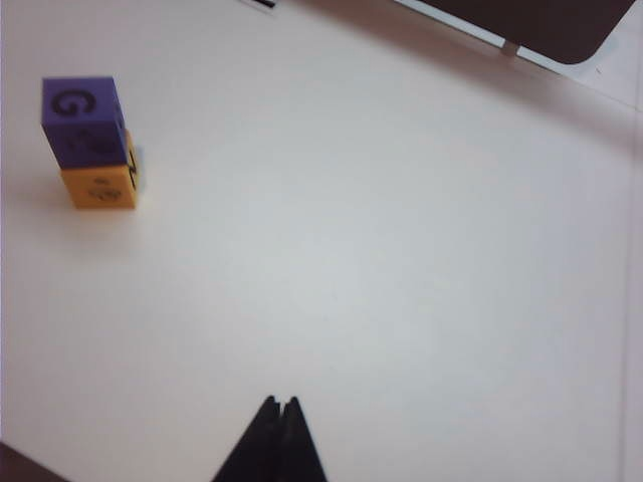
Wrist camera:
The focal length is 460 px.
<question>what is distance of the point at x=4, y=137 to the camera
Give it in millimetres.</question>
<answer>441</answer>
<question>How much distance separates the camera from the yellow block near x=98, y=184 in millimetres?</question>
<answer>390</answer>
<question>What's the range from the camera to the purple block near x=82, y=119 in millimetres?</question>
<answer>341</answer>
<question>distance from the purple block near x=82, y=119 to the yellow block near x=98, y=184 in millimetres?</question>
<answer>65</answer>
